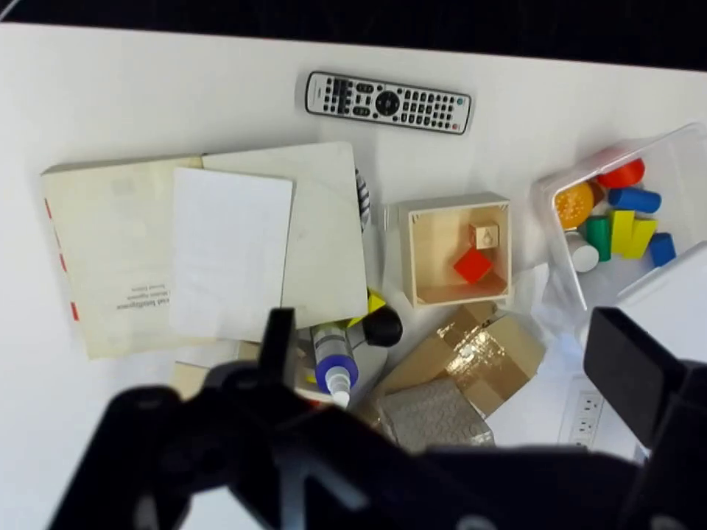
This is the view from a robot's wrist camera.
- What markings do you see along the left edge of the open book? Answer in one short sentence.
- There are small red marks along its left edge.
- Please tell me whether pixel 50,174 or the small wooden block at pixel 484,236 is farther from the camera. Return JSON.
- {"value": "small wooden block at pixel 484,236"}
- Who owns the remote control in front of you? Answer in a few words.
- I can't tell from the photo.
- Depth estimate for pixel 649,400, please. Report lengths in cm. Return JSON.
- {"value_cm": 13.0}
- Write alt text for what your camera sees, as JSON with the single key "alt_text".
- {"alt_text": "Overhead view of a white table with a remote control, an open book, a small square box, a clear bin of colourful objects and some cardboard, with dark gripper parts in the foreground."}
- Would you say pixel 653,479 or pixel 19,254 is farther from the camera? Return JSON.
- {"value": "pixel 19,254"}
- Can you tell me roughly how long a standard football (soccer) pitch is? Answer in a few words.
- About 105 metres.
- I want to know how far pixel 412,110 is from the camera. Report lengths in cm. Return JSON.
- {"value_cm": 67.5}
